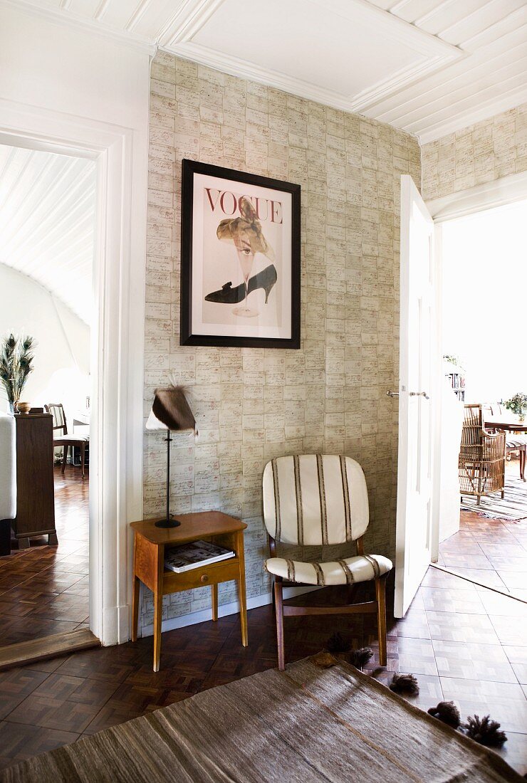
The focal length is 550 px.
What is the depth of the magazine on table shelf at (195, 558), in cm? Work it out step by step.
Opposite edges: (164, 567), (234, 551)
Actual size ≈ 34.3 cm
Size in the image = √((234 − 164)² + (567 − 551)²) = 72 px
Distance from the camera = focal length × actual size ÷ size in the image = 550 × 34.3 ÷ 72 = 262.0 cm
